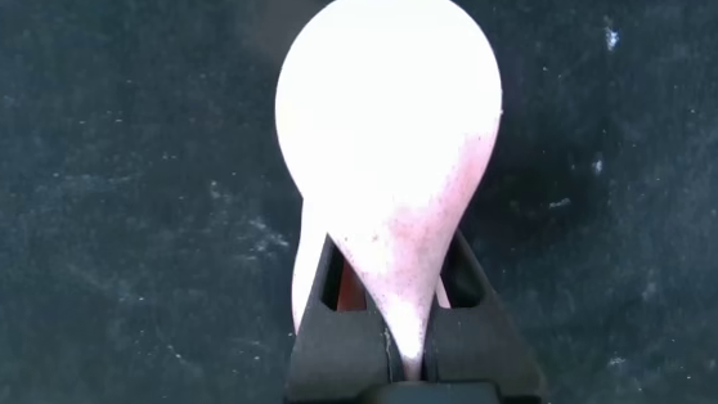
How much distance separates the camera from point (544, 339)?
About 14.5cm.
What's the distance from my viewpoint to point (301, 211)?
About 12.8cm.
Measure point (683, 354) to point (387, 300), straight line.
About 13.7cm.
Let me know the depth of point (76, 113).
About 11.6cm.
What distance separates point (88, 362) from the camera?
About 14.0cm.
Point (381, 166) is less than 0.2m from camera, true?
Yes.
